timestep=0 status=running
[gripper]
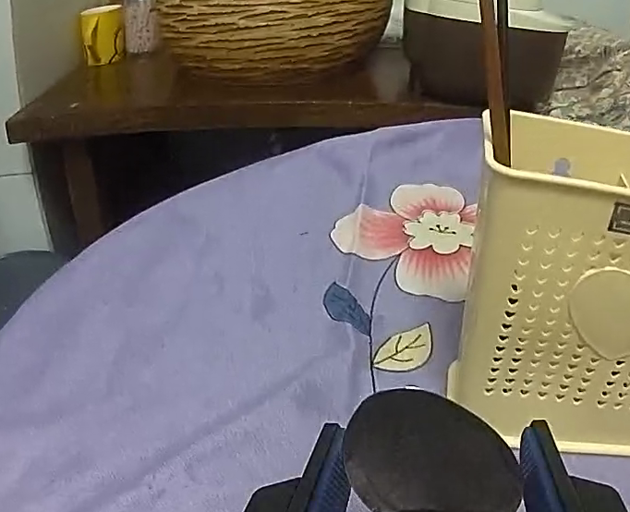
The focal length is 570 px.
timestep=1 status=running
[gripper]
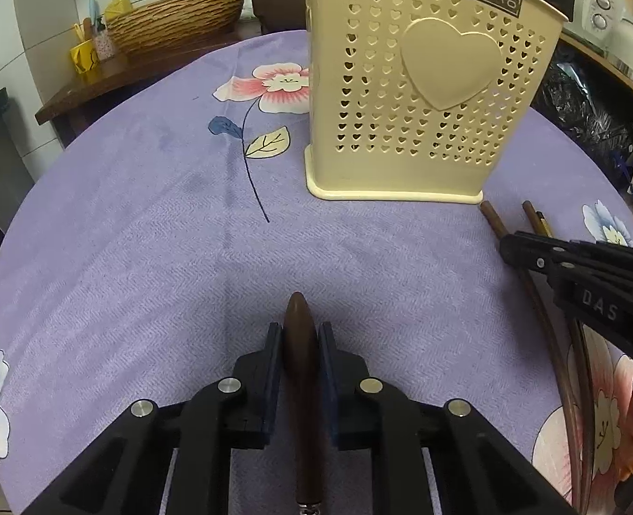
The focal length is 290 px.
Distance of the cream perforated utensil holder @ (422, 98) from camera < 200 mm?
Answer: yep
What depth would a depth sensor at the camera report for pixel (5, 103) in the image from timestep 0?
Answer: 795 mm
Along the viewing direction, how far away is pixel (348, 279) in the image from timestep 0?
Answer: 390 mm
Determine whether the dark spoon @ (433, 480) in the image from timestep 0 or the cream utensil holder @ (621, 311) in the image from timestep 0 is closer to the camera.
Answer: the dark spoon
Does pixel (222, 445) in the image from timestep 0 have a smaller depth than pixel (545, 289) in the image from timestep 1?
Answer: nope
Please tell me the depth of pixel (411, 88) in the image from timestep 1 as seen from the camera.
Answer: 118 mm
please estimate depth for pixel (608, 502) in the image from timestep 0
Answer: 80 mm
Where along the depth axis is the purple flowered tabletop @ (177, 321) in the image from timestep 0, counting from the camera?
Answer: 357 mm
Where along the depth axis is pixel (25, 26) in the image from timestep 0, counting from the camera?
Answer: 773 mm
